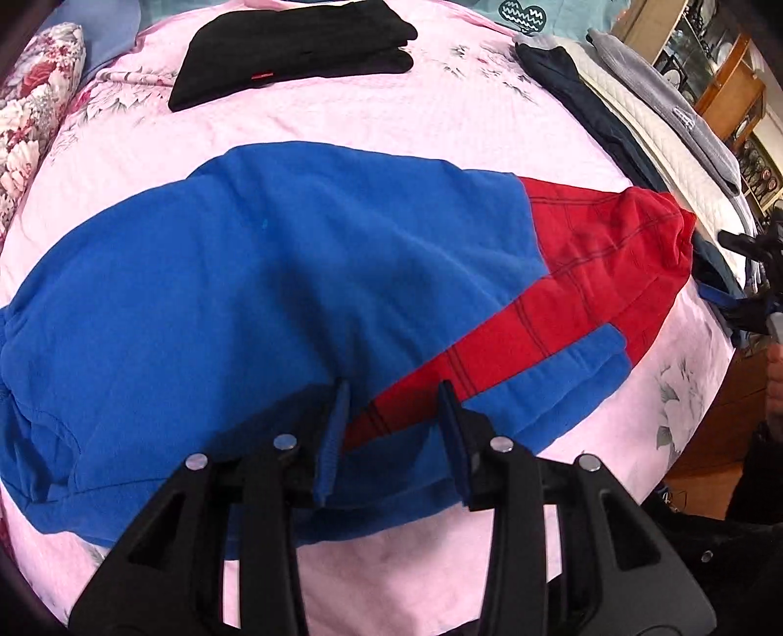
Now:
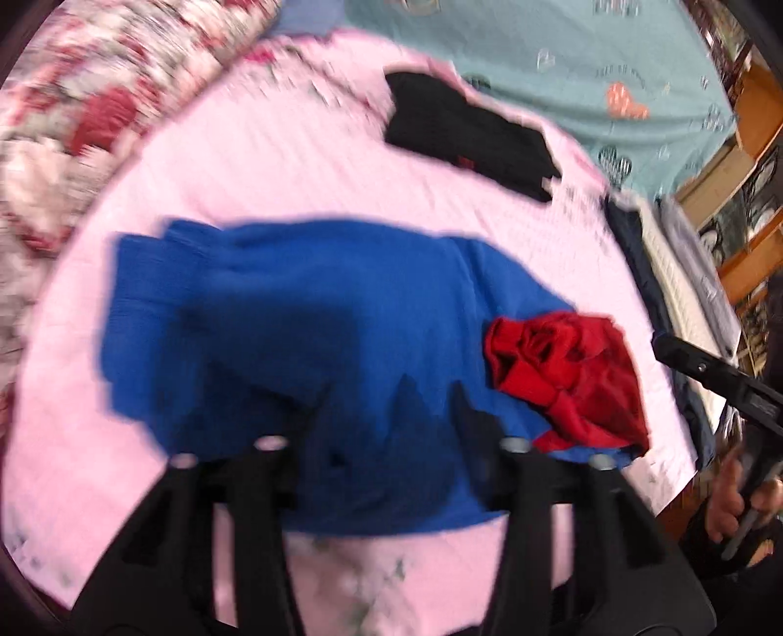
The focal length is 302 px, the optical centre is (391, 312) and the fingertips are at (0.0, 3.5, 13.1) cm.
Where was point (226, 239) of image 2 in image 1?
[9, 313]
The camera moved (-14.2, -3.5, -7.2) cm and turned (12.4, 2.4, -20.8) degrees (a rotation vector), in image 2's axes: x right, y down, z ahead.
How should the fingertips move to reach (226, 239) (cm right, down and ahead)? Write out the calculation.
Match in image 1: (9, 313)
Lens distortion: too large to triangulate
Estimated depth: about 14.1 cm
Right of the camera: about -8.8 cm
Down from the camera: about -3.9 cm
From the fingertips = (right, down, depth) - fingertips = (-8.8, -3.9, 14.1) - (0.0, 3.5, 13.1) = (-8.8, -7.4, 1.0) cm
Between the fingers? no
